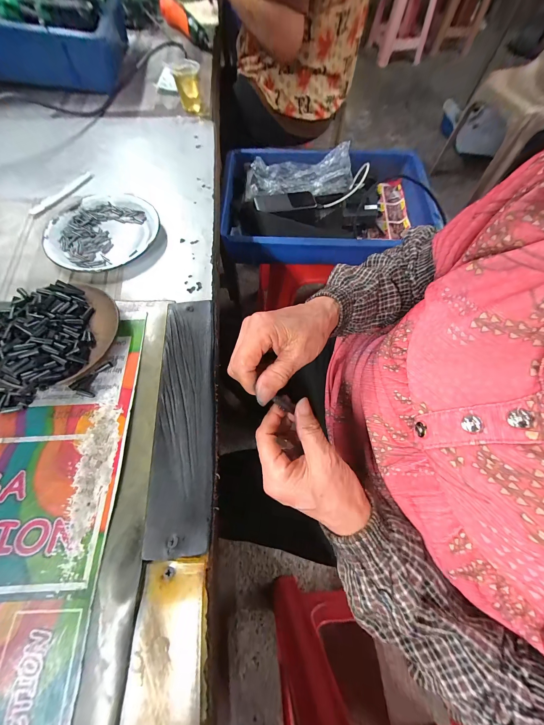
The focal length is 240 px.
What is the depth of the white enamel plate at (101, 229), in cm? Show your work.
Edges: (43, 233), (158, 233)
Actual size ≈ 14.7 cm
Size in the image = 158 - 43 = 115 px
Distance from the camera = focal length * actual size / size in the image = 240 * 14.7 / 115 = 30.7 cm
